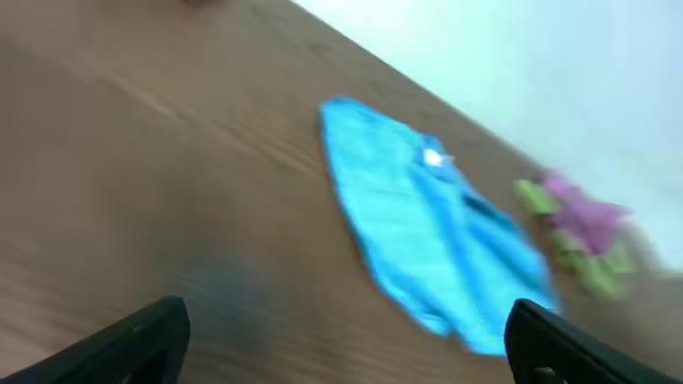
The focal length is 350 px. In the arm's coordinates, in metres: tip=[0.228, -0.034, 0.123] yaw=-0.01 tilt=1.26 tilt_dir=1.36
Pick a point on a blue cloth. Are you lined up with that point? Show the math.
Blue cloth: at (456, 265)
Going straight down, the gripper lands: below the picture
Error right in the picture ≈ 0.222 m
Error up in the picture ≈ 0.155 m
Picture right, in the arm's axes = (cos(yaw), sin(yaw)) = (cos(-0.01), sin(-0.01)) = (1.000, -0.010)
Picture up, in the arm's axes = (-sin(yaw), cos(yaw)) = (0.010, 1.000)
Move = error right × picture right + error up × picture up = 0.222 × (1.000, -0.010) + 0.155 × (0.010, 1.000) = (0.224, 0.153) m
Target = tip + move = (0.228, -0.034) + (0.224, 0.153) = (0.452, 0.119) m
Distance to move = √(0.224² + 0.153²) = 0.271 m
Lined up (within 0.02 m)? 0.271 ≥ 0.02, so no
